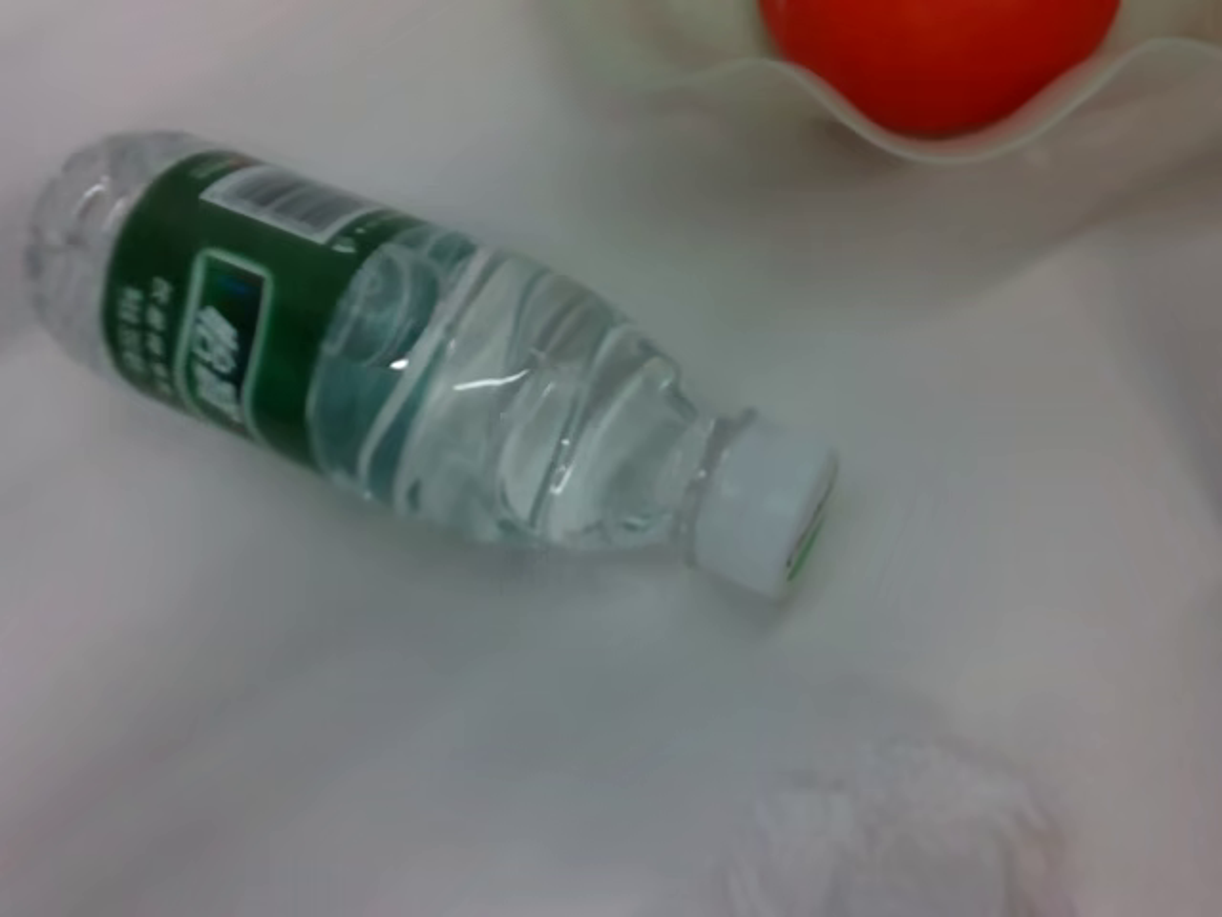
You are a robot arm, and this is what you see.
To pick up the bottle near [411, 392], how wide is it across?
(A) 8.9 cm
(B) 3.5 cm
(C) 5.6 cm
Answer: C
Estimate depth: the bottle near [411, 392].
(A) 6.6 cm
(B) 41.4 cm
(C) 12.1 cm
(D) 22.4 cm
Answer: D
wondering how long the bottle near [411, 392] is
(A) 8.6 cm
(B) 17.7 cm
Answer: B
